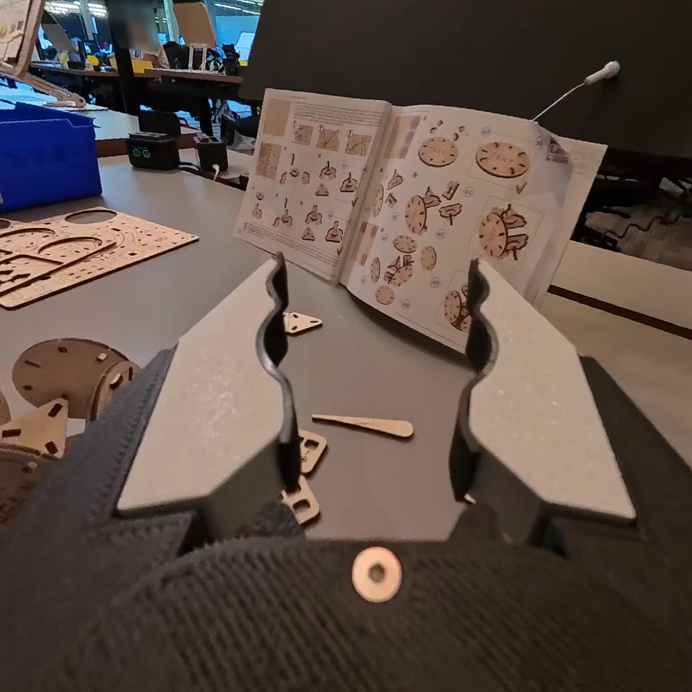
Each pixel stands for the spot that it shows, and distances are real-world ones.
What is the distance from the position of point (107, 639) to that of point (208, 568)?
11 mm

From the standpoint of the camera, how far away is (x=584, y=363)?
84 mm

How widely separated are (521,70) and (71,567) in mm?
389

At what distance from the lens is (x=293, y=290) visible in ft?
1.23

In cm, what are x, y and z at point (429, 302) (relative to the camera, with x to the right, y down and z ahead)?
(6.4, -3.5, 29.5)

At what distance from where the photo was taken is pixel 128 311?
13.49 inches

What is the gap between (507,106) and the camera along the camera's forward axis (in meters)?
0.30

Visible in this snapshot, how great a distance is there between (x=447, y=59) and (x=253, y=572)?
1.327 ft

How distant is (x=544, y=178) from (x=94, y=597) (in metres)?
0.29

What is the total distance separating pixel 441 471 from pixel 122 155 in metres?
0.87

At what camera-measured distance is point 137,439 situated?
0.08 metres

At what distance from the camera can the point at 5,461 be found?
158mm

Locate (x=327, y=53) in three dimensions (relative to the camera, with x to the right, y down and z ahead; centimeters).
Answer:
(-1.9, -30.8, 38.8)

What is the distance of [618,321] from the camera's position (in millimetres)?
343

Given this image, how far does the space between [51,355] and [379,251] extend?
22.3 cm

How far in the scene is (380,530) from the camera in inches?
7.77

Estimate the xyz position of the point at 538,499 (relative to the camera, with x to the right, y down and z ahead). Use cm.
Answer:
(3.0, 2.3, 6.3)

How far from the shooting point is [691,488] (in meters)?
0.06
